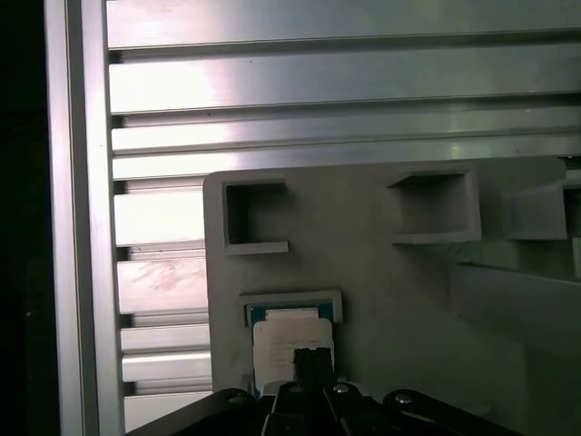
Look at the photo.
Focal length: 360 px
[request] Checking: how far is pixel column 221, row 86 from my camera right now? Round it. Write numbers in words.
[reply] twenty-two centimetres
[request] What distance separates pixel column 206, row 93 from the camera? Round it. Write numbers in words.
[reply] twenty-two centimetres
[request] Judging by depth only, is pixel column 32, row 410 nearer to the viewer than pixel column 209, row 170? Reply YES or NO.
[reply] NO
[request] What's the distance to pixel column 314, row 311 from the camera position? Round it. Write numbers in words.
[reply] nineteen centimetres
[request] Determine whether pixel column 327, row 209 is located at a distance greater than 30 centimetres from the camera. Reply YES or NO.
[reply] NO
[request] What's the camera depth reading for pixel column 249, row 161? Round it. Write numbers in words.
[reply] twenty-two centimetres
